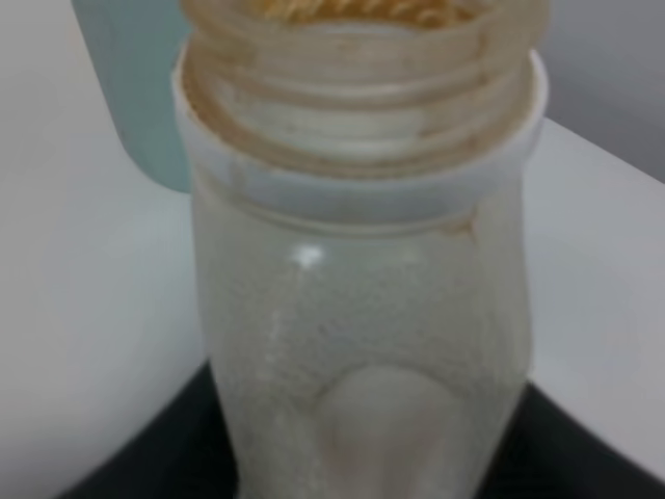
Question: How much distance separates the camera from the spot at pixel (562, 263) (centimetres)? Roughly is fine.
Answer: 23

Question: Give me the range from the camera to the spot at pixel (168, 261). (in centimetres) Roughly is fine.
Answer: 23

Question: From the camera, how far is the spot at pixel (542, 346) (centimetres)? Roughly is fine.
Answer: 21

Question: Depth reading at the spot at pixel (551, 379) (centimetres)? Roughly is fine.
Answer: 20

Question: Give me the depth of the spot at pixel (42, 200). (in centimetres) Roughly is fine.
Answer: 24

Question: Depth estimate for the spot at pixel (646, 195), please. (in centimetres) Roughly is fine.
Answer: 26

